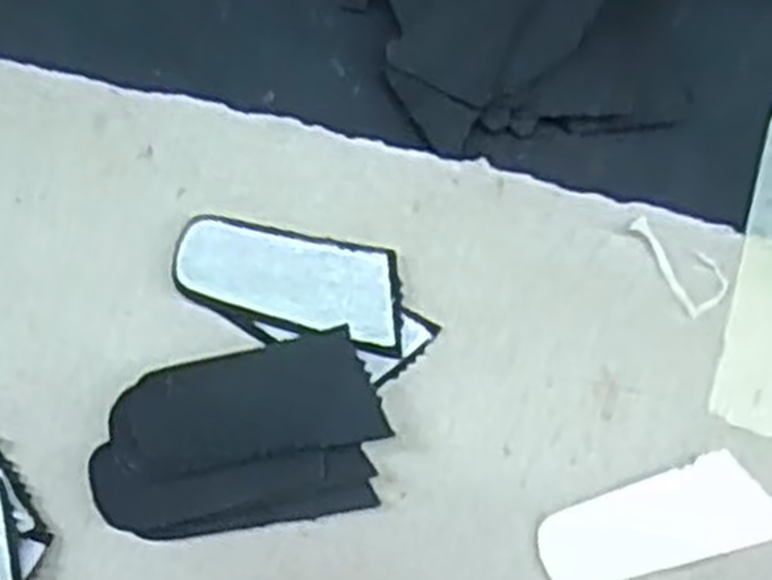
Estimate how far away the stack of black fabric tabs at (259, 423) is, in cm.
30.9
